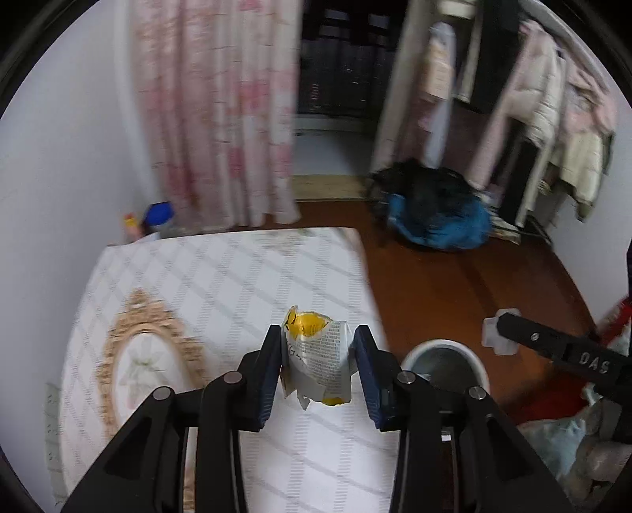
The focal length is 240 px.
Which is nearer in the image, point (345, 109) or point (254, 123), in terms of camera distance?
point (254, 123)

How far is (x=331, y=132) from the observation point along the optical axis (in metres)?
2.174

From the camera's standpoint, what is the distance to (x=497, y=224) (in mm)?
1233

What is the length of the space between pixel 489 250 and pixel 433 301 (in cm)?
64.2

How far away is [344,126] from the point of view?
222.8 cm

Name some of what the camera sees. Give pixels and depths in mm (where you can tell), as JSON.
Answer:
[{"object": "cup", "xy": [493, 335], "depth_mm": 146}, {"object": "bin", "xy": [441, 343], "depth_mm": 522}, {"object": "crumpled yellow-and-white wrapper", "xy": [318, 356], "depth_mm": 103}, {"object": "clothes rack", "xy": [553, 119]}, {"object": "pink curtain", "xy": [217, 119], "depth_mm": 714}, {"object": "blue-capped bottle", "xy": [158, 214], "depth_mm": 909}]

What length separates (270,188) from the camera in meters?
1.047

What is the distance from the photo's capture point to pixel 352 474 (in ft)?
0.720

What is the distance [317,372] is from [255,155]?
98.2cm

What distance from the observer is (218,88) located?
637 mm

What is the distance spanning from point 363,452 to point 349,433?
33 mm

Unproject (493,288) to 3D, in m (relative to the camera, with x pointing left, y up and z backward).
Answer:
(-0.896, -0.106, -0.995)

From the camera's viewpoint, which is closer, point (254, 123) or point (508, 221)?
point (254, 123)

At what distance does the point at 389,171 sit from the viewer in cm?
112.4

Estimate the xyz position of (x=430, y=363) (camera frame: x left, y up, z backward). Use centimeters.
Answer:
(-31.4, -26.8, -58.8)

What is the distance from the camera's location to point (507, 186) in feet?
2.899

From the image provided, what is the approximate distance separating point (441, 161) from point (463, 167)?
0.147 metres

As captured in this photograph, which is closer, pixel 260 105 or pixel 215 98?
pixel 215 98
